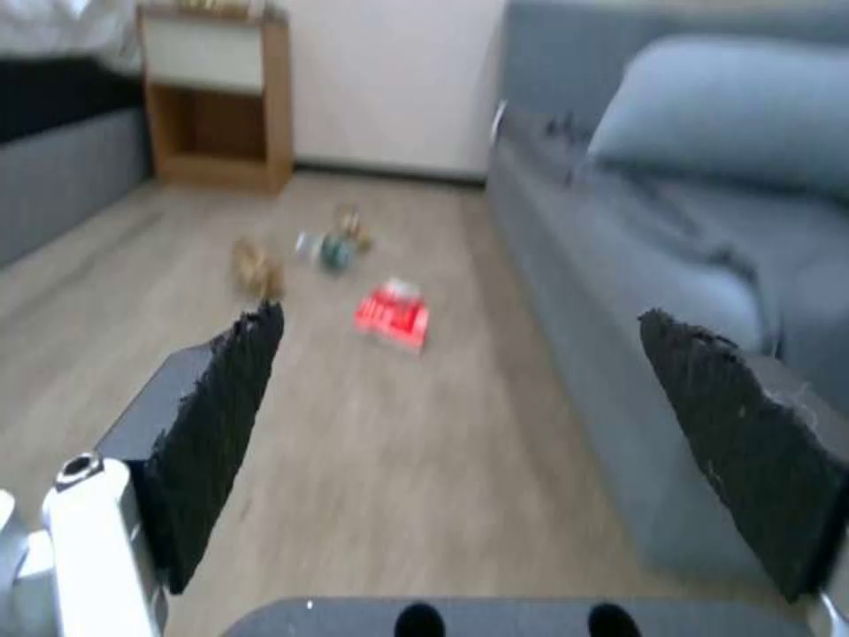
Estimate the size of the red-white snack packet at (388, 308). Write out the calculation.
True size ≈ 15.2 cm
Edges: (363, 299), (428, 323)
Apparent size = √((428 - 363)² + (323 - 299)²) = 69 px
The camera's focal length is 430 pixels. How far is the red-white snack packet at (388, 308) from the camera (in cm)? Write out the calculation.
Distance from the camera = focal length × true size / apparent size = 430 × 15.2 / 69 = 94.7 cm
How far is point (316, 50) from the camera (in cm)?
166.4
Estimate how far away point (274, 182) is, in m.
1.53
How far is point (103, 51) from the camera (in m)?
1.22
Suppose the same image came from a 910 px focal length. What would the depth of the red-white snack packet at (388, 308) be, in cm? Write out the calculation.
Distance from the camera = focal length × true size / apparent size = 910 × 15.2 / 69 = 200.5 cm
